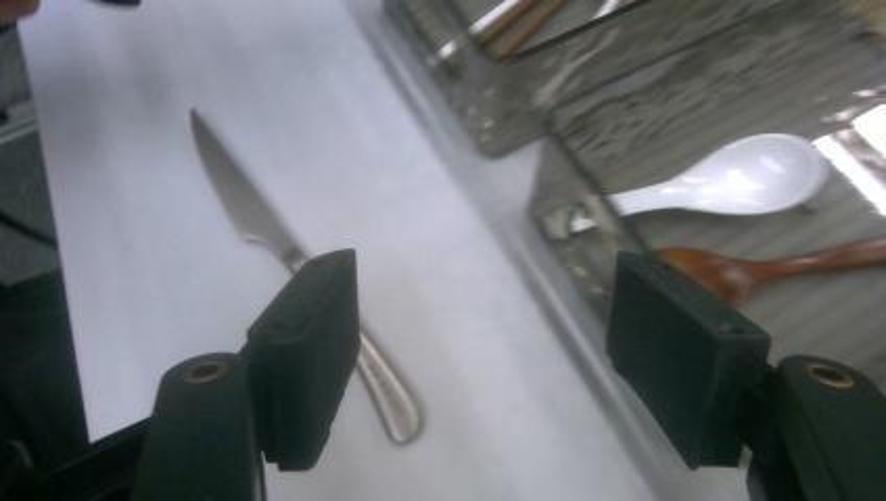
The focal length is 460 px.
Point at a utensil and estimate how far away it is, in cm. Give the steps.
Pixel: (761, 174)
Edges: (712, 152), (725, 214)
Span in the image = sqrt((725 - 712)^2 + (214 - 152)^2) = 63 px
Actual span ≈ 3.4 cm
Depth = focal length * actual span / span in the image = 460 * 3.4 / 63 = 24.8 cm
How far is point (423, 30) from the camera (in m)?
0.255
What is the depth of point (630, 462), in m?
0.201
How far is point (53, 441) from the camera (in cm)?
25.5
